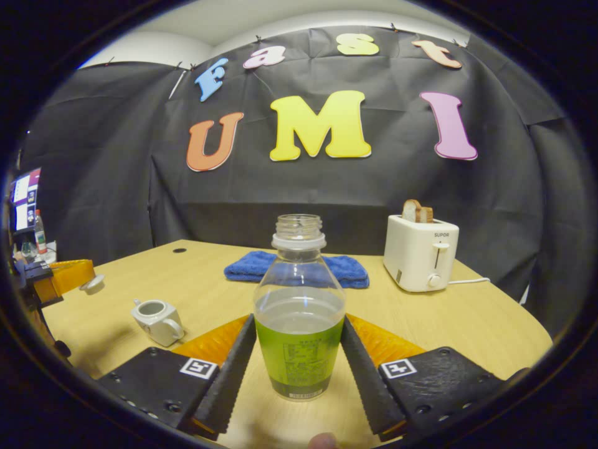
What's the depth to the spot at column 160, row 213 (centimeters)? 101.0 cm
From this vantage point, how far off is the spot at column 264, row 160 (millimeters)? 705 mm
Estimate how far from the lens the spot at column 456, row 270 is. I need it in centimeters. 43.0 cm
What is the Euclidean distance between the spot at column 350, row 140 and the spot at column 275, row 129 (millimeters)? 293 mm
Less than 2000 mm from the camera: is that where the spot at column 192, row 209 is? yep
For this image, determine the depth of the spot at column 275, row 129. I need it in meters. 0.683 m
